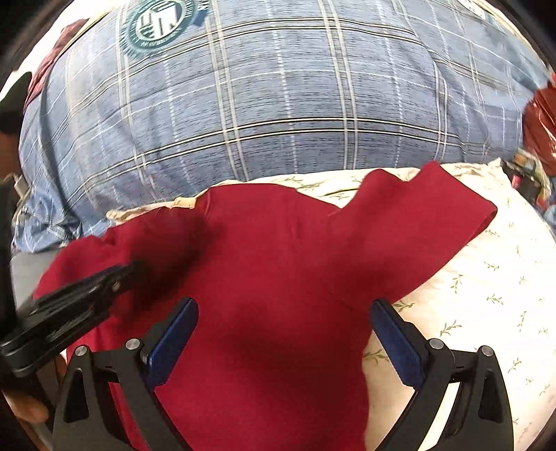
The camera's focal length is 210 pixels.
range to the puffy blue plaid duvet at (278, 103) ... 0.226 meters.
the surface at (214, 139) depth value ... 0.247 meters.
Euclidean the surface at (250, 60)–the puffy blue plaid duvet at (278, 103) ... 0.072 meters.
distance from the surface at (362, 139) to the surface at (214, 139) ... 0.199 meters.
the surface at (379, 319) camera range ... 0.095 meters.
